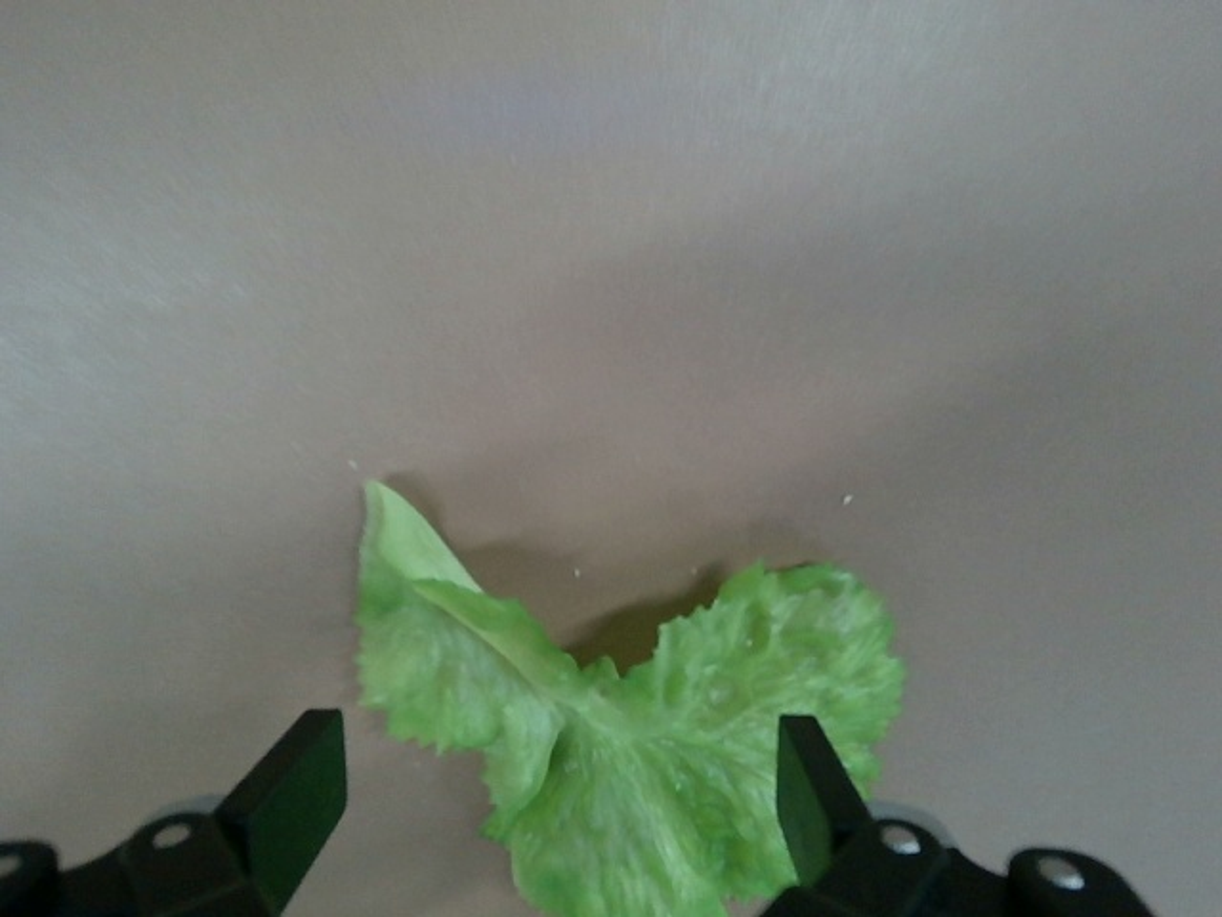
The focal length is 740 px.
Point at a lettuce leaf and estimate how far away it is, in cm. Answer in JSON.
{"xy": [634, 782], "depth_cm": 19.7}
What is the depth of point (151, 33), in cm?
15.7
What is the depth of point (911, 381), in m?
0.198
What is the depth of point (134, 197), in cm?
16.3
